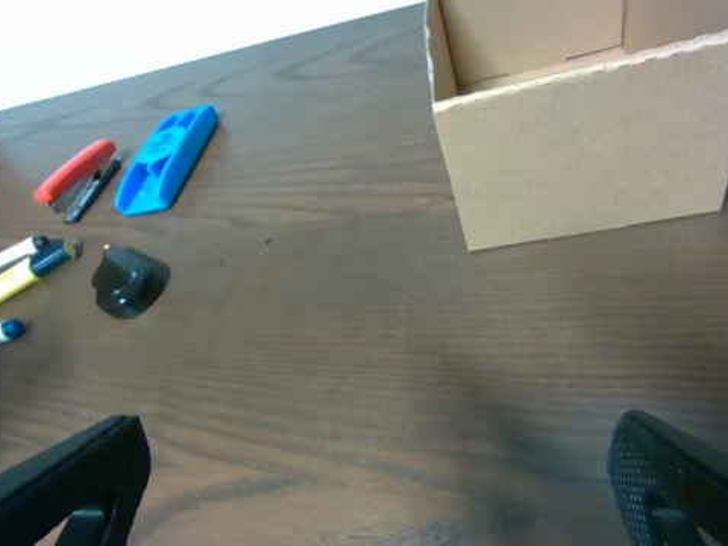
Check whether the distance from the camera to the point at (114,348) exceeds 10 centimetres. Yes.
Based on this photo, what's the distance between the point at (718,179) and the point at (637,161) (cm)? 4.3
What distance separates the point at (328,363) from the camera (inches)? 10.8
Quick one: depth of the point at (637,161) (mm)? 226
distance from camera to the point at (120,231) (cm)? 44.3
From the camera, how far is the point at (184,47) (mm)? 675
